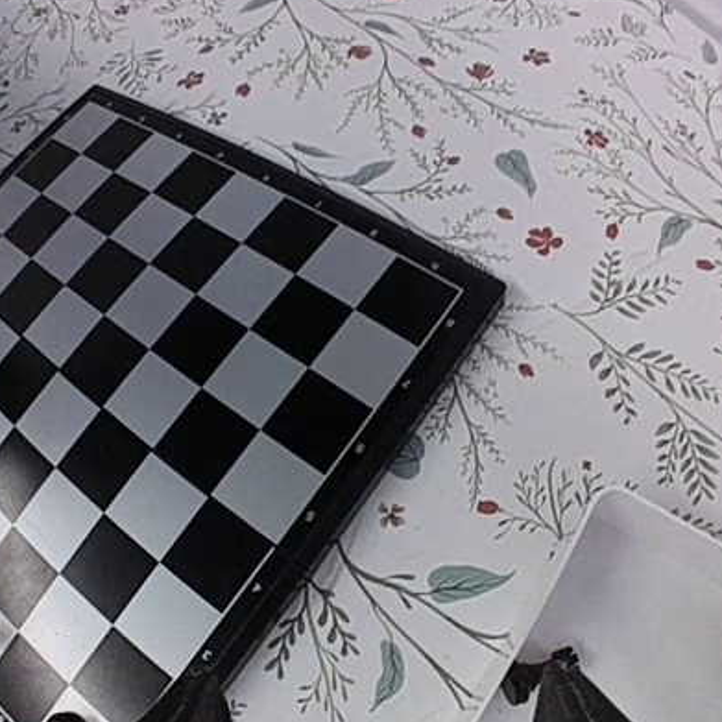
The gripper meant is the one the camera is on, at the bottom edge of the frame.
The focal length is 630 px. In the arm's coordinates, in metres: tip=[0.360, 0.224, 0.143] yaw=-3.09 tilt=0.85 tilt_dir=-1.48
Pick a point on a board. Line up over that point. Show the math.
Board: at (120, 412)
Spot straight below the gripper: (392, 667)
Gap right in the picture ~ -0.109 m
Gap up in the picture ~ 0.099 m
Picture right, in the arm's axes = (cos(yaw), sin(yaw)) = (cos(-3.09), sin(-3.09)) = (-0.999, -0.052)
Picture up, in the arm's axes = (-sin(yaw), cos(yaw)) = (0.052, -0.999)
Move = gap right * picture right + gap up * picture up = -0.109 * (-0.999, -0.052) + 0.099 * (0.052, -0.999) = (0.114, -0.093) m
Goal = tip + move = (0.360, 0.224) + (0.114, -0.093) = (0.474, 0.131) m
Distance to move = sqrt(0.114**2 + (-0.093)**2) = 0.147 m
Lined up before moving (within 0.02 m)? 0.147 >= 0.02, so no
